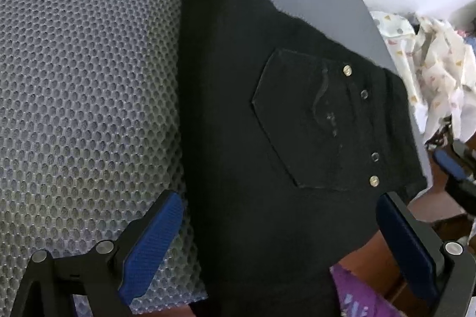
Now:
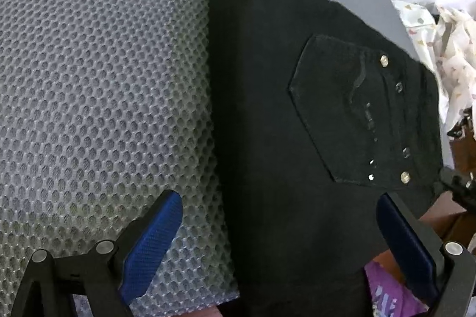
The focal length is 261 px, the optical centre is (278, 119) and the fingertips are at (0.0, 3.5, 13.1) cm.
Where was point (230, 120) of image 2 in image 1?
[196, 132]
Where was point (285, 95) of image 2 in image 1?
[247, 107]
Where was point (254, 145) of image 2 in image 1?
[216, 157]
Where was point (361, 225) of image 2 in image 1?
[327, 228]
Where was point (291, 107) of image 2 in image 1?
[253, 119]
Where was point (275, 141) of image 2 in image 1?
[236, 153]
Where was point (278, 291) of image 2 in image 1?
[248, 291]
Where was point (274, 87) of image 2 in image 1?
[237, 100]
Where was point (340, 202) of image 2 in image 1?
[305, 206]
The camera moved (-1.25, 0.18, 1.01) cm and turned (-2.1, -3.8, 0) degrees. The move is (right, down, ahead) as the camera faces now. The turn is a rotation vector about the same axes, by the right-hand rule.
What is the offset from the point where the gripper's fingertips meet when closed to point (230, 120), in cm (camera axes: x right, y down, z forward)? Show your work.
Same point in image 1: (196, 132)
Lens distortion: too large to triangulate
Depth ≈ 13.0 cm
Right of the camera = (x − centre x) × depth ÷ focal length = (230 − 278) × 13.0 ÷ 261 = -2.4 cm
Down from the camera = (y − centre y) × depth ÷ focal length = (120 − 119) × 13.0 ÷ 261 = 0.0 cm
From the fingertips = (right, down, depth) − fingertips = (-2.4, 0.0, 13.0) − (0.0, 3.5, 13.1) = (-2.4, -3.5, -0.1) cm
Would the fingertips close on that exact spot? no
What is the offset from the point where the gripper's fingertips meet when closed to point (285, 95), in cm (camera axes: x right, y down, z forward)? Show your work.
Same point in image 1: (247, 107)
Lens distortion: small
Without the rotation = (247, 107) rotated by (2.1, 3.8, 0) degrees = (264, 97)
Shift in x = 264 − 285 = -21 px
Pixels from centre = 264 − 278 = -14 px
Depth = (focal length × move right − pixels from centre × move ahead) ÷ shift = (261 × (-1.25) − (-14) × 1.01) ÷ (-21) = (-326.25 − (-14.14)) ÷ (-21) = -312.11 ÷ (-21) = 14.9 cm
Right of the camera = (x − centre x) × depth ÷ focal length = (285 − 278) × 14.9 ÷ 261 = 0.4 cm
Down from the camera = (y − centre y) × depth ÷ focal length = (95 − 119) × 14.9 ÷ 261 = -1.4 cm
From the fingertips = (right, down, depth) − fingertips = (0.4, -1.4, 14.9) − (0.0, 3.5, 13.1) = (0.4, -4.9, 1.8) cm
Would the fingertips close on that exact spot? no
